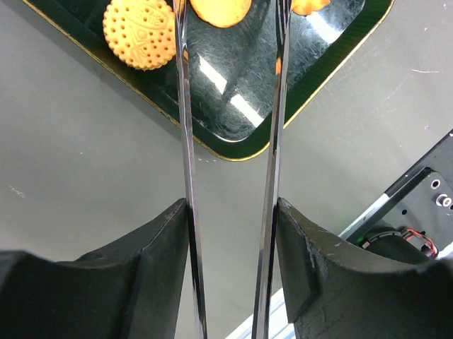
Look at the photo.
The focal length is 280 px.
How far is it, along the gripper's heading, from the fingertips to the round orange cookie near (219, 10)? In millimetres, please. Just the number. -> 117
